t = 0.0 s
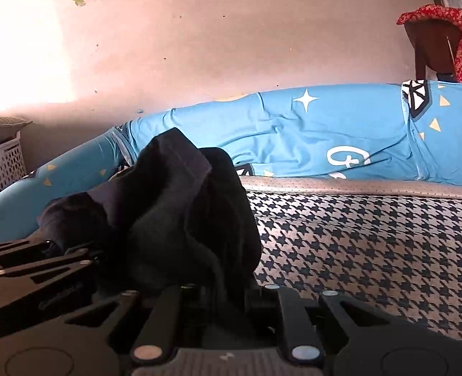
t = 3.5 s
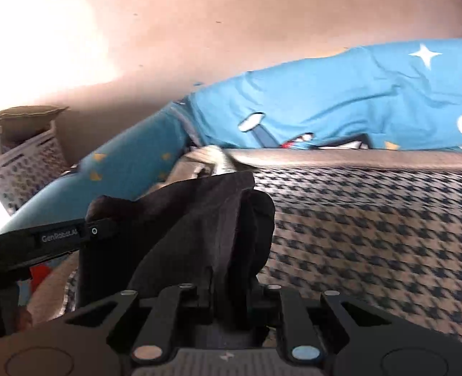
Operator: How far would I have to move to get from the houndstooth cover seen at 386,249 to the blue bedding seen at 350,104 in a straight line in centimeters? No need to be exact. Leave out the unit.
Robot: 24
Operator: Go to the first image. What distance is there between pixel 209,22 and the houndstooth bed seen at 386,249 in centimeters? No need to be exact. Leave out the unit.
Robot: 92
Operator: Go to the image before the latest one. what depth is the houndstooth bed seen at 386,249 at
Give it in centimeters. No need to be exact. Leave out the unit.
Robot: 29
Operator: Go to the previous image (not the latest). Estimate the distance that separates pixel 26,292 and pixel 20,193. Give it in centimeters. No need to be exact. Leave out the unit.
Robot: 51
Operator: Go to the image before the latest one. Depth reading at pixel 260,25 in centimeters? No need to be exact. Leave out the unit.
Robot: 91
